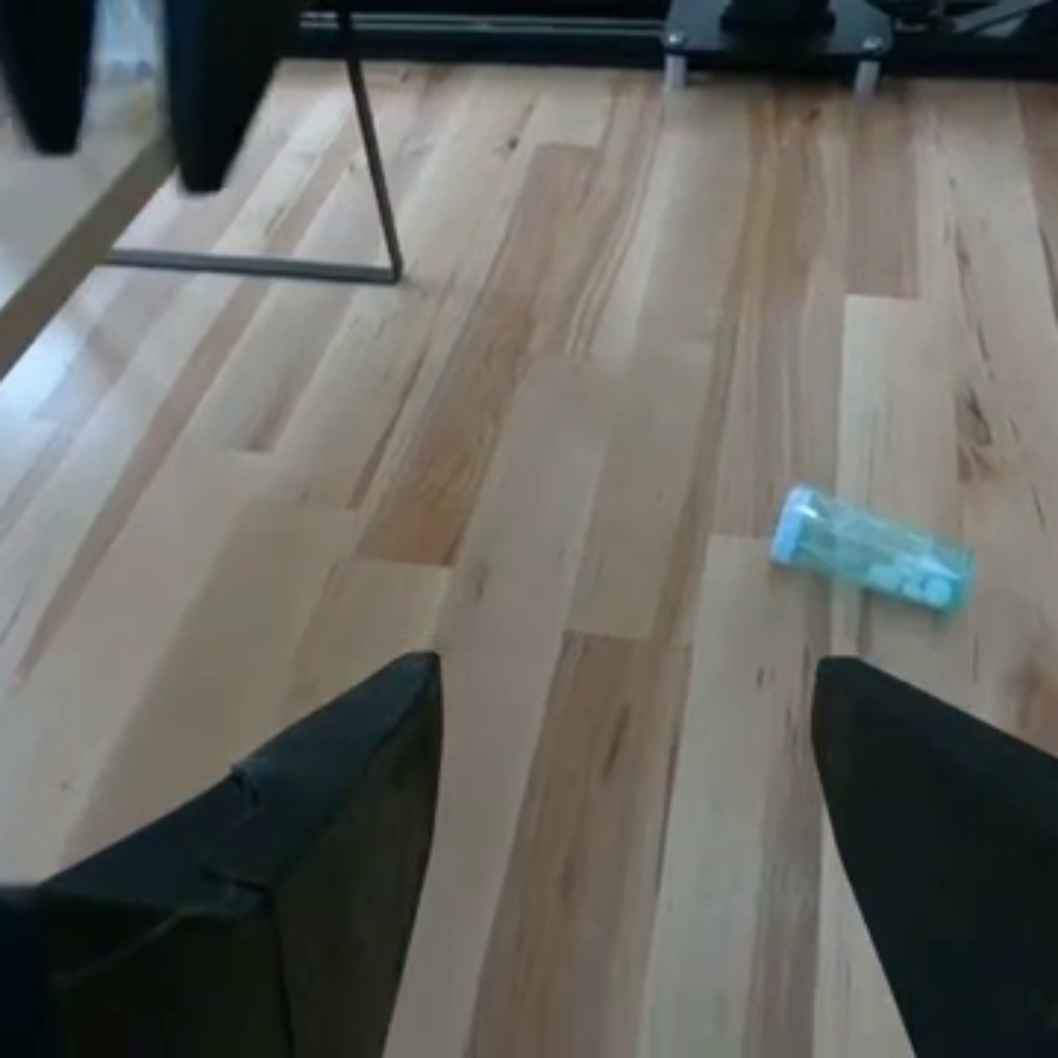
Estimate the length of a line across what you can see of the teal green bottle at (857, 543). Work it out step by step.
Physical size ≈ 6.4 cm
Opposite edges: (779, 520), (973, 578)
Size in the image = √((973 - 779)² + (578 - 520)²) = 202 px
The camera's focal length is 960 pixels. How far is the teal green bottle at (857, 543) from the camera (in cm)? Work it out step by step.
Depth = focal length × physical size / size in the image = 960 × 6.4 / 202 = 30.4 cm
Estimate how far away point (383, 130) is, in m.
0.54
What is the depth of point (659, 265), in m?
0.44
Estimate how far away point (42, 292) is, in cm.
22.6
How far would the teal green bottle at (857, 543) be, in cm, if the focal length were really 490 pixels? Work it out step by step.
Depth = focal length × physical size / size in the image = 490 × 6.4 / 202 = 15.5 cm
